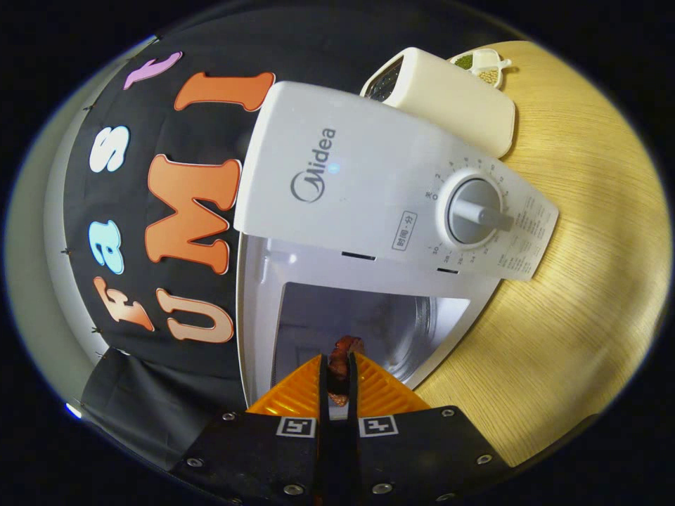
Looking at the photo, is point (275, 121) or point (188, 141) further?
point (188, 141)

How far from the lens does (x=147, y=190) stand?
0.480m

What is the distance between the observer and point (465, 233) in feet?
0.370

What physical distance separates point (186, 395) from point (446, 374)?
1054 millimetres

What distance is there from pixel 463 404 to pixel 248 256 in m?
0.300

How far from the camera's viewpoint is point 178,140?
439 mm

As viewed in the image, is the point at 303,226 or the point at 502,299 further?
the point at 502,299

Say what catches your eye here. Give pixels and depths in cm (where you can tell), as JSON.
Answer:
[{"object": "small white dish", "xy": [482, 65]}, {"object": "white microwave", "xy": [371, 183], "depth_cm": 9.4}, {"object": "light wooden table", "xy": [581, 295]}, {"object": "grey knob", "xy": [476, 210], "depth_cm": 9.9}]

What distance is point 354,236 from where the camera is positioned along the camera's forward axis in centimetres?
10.5

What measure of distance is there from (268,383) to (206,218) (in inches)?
20.97

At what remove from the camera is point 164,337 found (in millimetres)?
727

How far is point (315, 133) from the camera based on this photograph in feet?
0.262

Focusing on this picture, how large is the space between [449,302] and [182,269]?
0.725 metres

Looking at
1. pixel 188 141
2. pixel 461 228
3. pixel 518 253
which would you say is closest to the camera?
pixel 461 228

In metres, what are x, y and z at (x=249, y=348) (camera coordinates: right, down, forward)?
(-0.072, 0.089, 0.163)

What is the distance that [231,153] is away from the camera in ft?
1.608

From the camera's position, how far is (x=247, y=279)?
13.4cm

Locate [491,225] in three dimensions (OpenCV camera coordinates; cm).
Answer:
(8.6, -1.8, 10.7)
